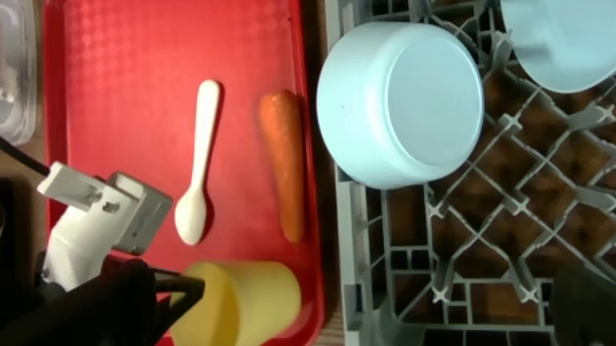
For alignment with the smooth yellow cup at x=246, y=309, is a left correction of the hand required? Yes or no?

yes

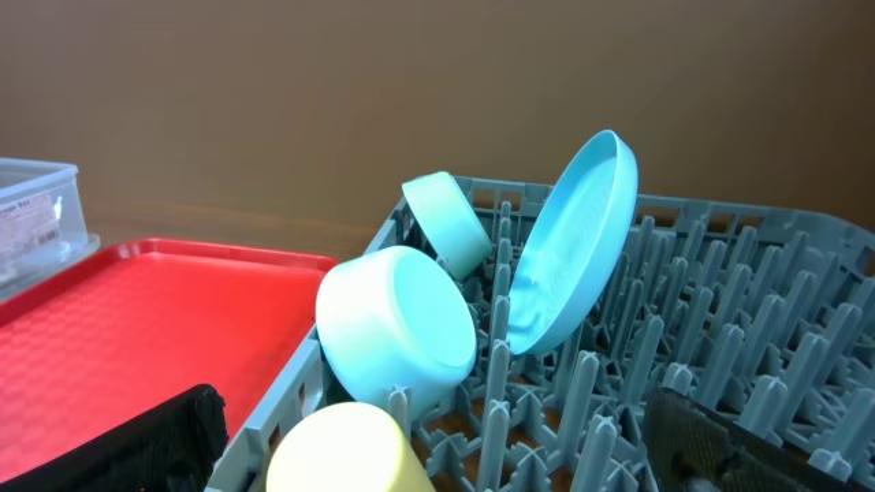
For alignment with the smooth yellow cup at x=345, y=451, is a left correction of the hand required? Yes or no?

yes

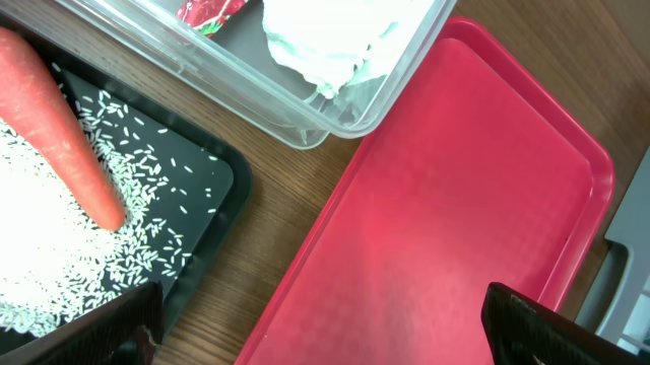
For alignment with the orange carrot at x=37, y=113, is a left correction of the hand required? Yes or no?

yes

